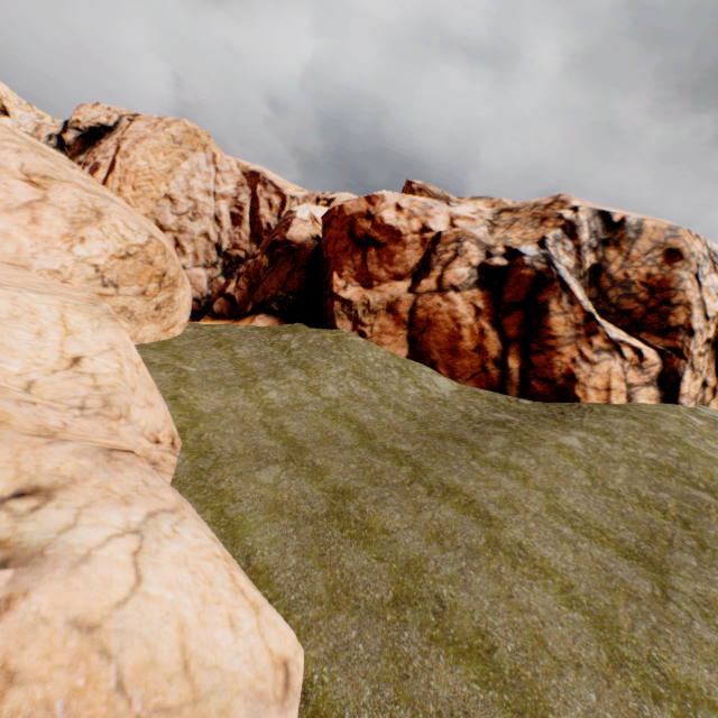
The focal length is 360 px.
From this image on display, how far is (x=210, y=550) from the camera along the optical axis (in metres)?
6.73

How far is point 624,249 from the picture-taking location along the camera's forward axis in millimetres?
23031

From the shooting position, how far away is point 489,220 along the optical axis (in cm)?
2639

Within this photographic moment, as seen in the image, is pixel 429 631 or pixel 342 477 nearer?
pixel 429 631

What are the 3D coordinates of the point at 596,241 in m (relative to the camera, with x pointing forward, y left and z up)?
(23.50, -15.53, 7.67)

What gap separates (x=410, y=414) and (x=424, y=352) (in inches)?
279

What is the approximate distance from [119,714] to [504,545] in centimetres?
851

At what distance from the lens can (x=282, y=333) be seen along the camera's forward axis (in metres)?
24.8

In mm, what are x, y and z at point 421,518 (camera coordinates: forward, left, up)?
(10078, -1748, -4488)

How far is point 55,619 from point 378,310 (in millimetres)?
21772

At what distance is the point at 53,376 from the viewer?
9.24m

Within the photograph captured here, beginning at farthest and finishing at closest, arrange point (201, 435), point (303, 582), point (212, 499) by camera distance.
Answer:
point (201, 435), point (212, 499), point (303, 582)

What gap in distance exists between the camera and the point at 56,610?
4.30 meters

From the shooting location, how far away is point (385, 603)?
7.52 m

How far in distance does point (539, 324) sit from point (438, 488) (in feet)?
47.0

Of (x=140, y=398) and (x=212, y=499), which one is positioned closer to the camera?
(x=212, y=499)

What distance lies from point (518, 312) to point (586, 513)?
525 inches

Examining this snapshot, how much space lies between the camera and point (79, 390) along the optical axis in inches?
368

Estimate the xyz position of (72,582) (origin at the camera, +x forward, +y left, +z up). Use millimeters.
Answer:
(4609, 3680, -2874)

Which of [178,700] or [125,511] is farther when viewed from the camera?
[125,511]

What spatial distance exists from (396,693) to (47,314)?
1283 centimetres

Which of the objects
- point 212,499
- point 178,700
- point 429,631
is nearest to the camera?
point 178,700

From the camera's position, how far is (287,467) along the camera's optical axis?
39.2 feet
